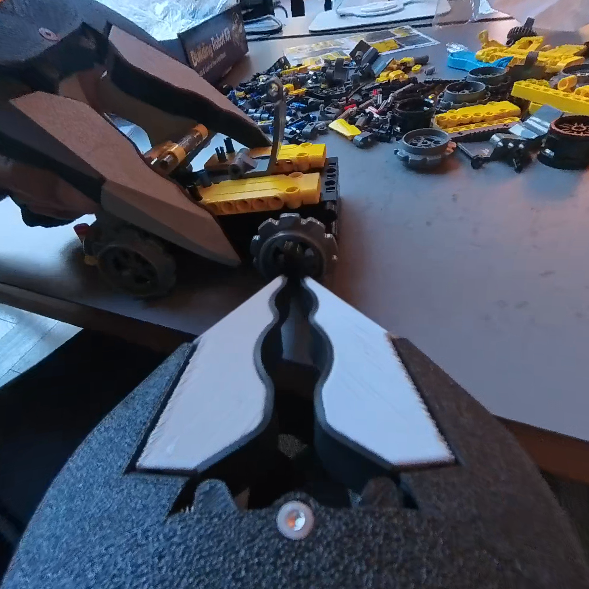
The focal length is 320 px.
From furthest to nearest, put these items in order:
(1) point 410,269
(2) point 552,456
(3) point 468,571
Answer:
(1) point 410,269 → (2) point 552,456 → (3) point 468,571

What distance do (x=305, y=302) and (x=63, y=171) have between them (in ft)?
0.348

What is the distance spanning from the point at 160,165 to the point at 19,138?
55 millimetres

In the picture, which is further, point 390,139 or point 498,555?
point 390,139

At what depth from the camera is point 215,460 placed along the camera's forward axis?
0.205ft

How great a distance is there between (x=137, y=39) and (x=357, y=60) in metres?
0.262

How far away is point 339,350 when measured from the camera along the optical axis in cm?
9.2

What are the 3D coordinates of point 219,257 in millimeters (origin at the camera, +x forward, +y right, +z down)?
(159, -36, -18)

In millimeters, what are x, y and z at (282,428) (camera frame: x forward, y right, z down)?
(151, -6, 64)

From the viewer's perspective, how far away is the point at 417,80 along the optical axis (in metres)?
0.347

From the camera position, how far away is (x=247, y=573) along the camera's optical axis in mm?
44

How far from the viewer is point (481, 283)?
15.0 centimetres

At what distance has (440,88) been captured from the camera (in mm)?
311

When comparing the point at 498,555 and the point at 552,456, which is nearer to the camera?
the point at 498,555

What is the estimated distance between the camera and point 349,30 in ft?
1.796

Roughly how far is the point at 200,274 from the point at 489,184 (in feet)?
0.602

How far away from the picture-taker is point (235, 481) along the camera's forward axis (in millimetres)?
66
